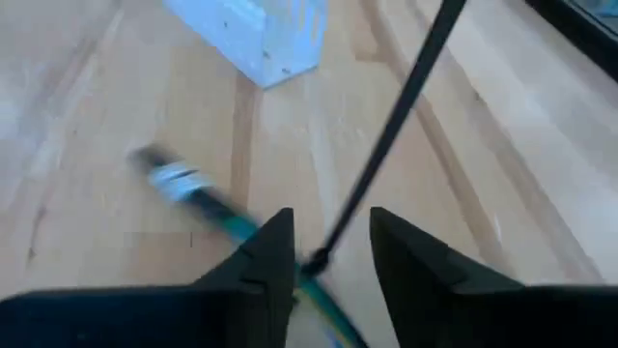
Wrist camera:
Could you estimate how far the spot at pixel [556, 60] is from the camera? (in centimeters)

27.3 centimetres

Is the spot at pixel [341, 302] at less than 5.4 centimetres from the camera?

no

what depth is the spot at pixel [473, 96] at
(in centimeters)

22.6 centimetres

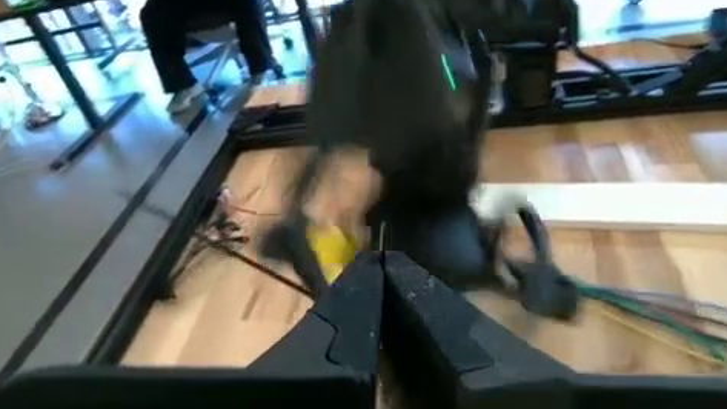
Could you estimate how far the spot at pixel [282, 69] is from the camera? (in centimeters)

269.0 centimetres

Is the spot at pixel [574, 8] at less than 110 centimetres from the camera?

yes

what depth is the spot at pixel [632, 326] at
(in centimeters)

35.5 centimetres

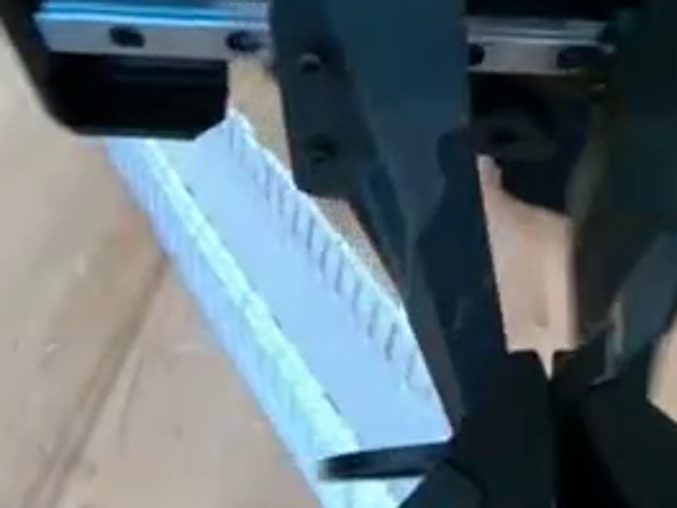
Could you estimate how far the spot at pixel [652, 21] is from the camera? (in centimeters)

12.8 centimetres

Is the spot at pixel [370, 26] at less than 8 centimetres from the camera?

no

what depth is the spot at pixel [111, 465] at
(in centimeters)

31.6 centimetres

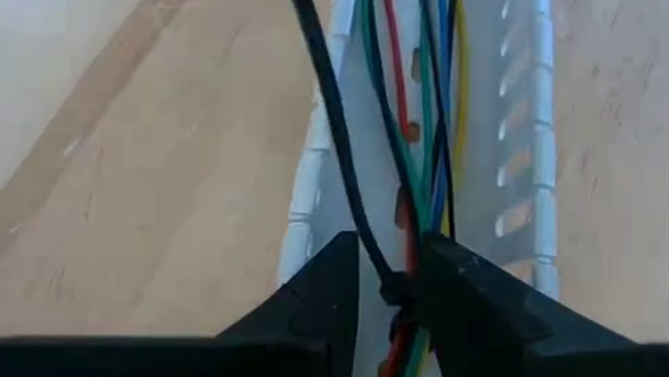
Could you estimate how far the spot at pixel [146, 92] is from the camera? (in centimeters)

14.8 centimetres

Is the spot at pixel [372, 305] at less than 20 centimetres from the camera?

yes

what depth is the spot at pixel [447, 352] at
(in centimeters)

7.6 centimetres

